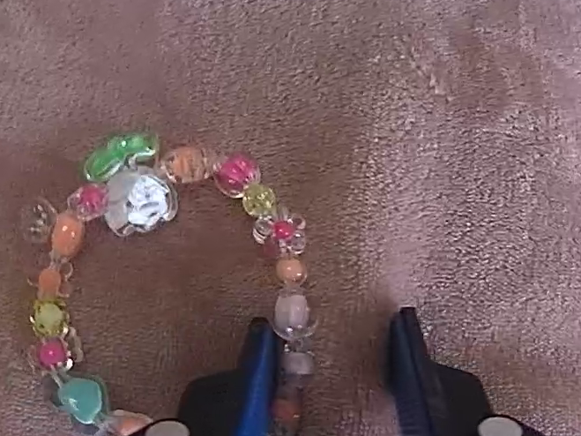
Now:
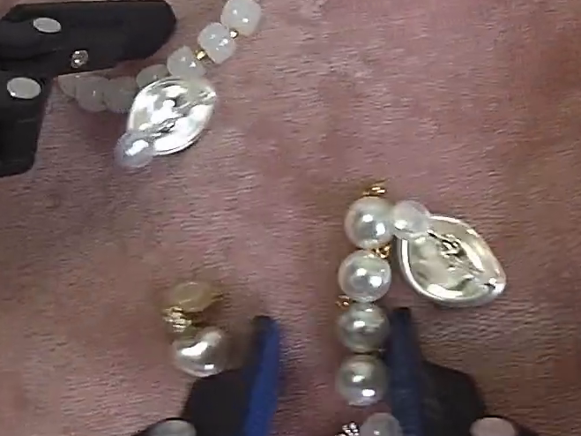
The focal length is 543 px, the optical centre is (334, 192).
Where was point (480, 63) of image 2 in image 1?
[123, 363]
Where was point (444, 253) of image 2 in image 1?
out of view
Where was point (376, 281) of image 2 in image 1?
out of view
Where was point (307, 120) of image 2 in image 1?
out of view
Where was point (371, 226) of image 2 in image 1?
out of view
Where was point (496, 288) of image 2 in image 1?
out of view
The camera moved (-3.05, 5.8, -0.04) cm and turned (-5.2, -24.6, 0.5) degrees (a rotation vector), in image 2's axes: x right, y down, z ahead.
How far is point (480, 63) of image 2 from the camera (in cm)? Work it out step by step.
Match in image 1: (123, 363)
Lens distortion: too large to triangulate
Depth ≈ 12.3 cm
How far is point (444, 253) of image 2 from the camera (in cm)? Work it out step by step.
Match in image 1: out of view, so can't triangulate
Depth ≈ 10.9 cm
